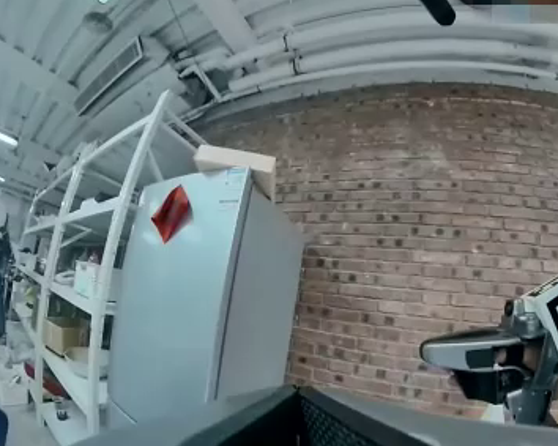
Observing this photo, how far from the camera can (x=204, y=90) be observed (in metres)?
1.75

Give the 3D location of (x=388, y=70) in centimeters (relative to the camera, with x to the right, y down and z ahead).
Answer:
(58.5, -87.3, 118.6)

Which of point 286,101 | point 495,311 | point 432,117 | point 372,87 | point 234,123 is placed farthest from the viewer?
point 234,123

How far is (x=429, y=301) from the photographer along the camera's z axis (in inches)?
33.20

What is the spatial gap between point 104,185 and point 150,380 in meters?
1.75

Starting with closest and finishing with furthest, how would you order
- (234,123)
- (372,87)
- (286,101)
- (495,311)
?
1. (495,311)
2. (372,87)
3. (286,101)
4. (234,123)

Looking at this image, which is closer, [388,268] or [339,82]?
[388,268]

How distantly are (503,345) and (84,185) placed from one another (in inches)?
99.42

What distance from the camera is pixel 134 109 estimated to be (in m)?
1.89

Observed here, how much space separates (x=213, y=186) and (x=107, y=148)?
0.99 meters

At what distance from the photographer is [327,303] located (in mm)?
1026

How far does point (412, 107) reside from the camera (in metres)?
1.22

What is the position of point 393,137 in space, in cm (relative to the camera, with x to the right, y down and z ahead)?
(59.6, -47.1, 119.6)

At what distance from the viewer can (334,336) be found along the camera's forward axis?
0.95 metres

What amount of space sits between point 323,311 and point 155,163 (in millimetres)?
1000

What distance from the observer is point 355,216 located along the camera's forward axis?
1.12m

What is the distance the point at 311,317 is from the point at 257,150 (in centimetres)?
109.9

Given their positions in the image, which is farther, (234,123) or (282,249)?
(234,123)

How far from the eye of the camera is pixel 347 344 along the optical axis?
917mm

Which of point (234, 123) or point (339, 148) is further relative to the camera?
point (234, 123)

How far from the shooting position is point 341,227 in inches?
44.70

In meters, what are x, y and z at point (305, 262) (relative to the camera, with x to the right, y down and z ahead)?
(0.127, 0.191, 1.147)

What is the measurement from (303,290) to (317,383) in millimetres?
443
